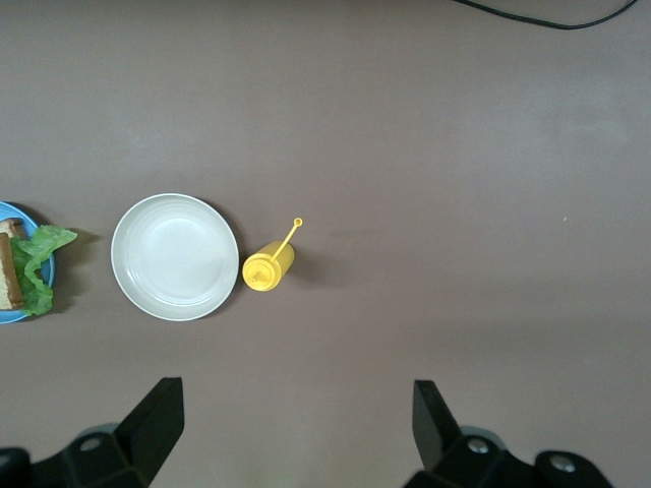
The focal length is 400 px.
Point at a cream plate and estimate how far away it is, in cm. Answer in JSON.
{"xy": [175, 261], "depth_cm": 61.6}
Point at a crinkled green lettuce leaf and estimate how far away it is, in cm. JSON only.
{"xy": [33, 251], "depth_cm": 59.6}
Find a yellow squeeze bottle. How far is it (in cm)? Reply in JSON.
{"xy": [265, 268], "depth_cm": 46.6}
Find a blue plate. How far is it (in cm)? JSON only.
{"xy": [7, 210], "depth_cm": 61.0}
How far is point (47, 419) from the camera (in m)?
0.668
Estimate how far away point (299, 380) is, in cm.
64.2
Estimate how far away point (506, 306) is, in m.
0.613
